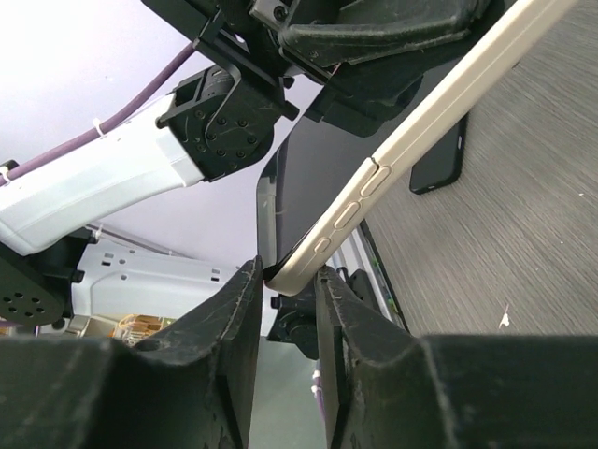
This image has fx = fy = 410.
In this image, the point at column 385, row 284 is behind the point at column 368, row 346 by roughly 0.450 metres.
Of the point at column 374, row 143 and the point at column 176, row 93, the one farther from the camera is the point at column 176, row 93.
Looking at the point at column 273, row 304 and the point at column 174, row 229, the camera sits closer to the point at column 273, row 304.
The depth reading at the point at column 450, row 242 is 0.456 metres.
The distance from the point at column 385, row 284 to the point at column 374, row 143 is 0.422 metres.
